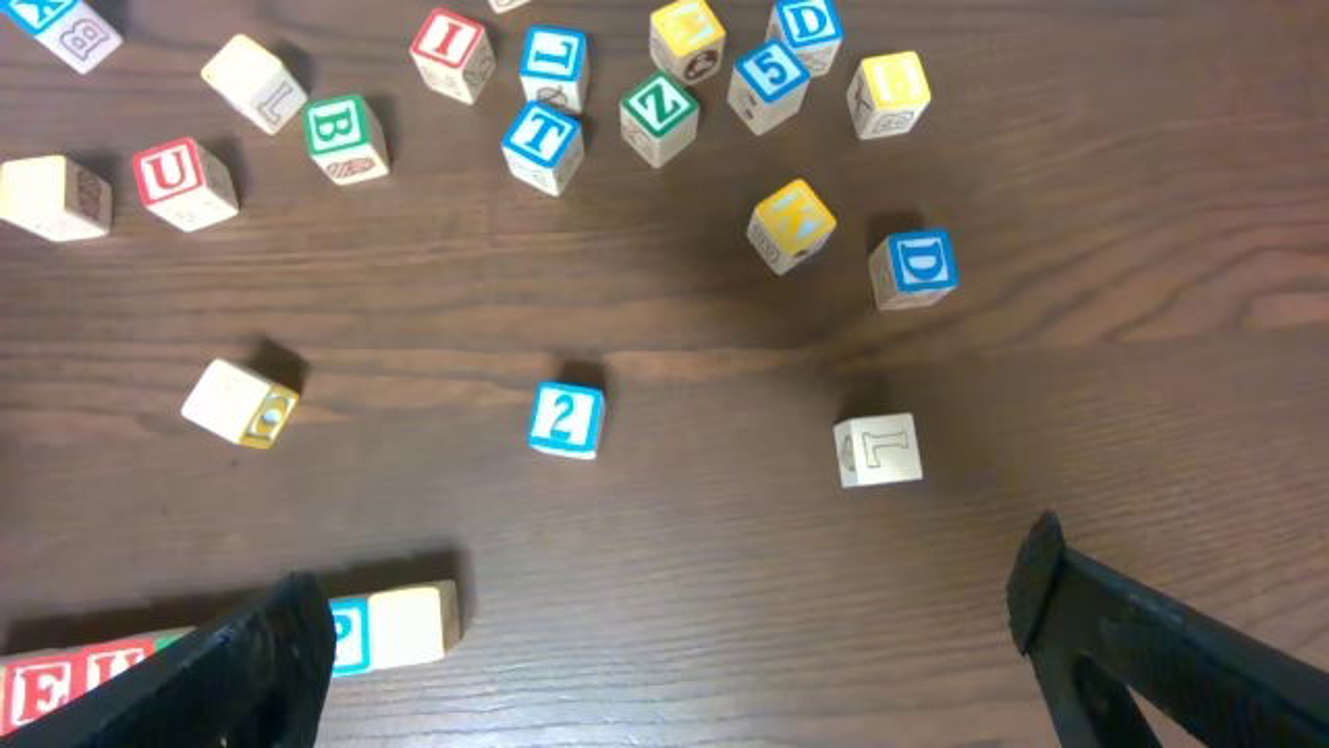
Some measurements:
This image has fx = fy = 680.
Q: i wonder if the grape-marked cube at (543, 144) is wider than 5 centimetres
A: No
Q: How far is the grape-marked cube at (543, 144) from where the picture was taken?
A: Approx. 33.2 centimetres
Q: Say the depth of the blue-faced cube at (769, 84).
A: Approx. 34.1 centimetres
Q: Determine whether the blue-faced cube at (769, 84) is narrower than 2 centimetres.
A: No
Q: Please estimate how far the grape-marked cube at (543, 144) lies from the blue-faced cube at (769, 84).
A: Approx. 11.9 centimetres
